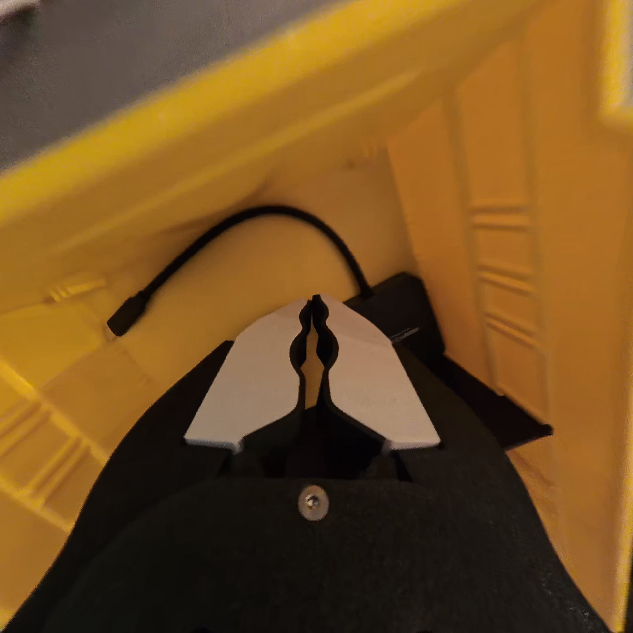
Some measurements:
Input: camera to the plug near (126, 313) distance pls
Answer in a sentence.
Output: I'd estimate 14.6 centimeters.
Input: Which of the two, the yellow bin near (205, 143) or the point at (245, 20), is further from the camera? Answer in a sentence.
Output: It would be the point at (245, 20).
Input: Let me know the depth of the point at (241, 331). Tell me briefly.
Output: Close to 16.3 centimeters.
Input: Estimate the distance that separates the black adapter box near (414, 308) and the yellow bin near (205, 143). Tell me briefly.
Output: Roughly 13.3 centimeters.
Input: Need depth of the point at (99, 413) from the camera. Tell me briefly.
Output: 13.3 centimeters or so.
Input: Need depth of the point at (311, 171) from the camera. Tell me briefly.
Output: 11.9 centimeters from the camera.
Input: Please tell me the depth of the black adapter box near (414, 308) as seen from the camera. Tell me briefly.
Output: Looks like 15.5 centimeters.
